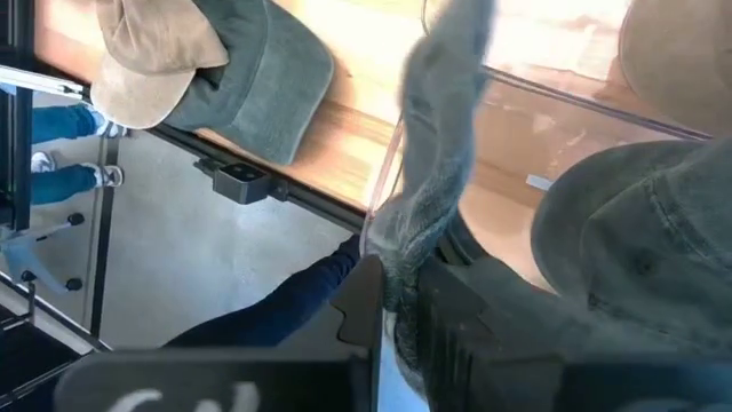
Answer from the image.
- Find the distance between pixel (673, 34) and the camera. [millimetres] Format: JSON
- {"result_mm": 249}
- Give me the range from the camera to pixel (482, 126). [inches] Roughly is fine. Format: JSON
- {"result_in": 13}
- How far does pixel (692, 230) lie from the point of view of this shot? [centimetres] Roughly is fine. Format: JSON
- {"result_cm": 17}
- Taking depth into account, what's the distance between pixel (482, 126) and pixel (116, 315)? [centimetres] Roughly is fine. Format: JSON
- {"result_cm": 245}
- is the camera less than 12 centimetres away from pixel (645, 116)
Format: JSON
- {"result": false}
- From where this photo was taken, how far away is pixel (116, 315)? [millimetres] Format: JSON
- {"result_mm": 2114}
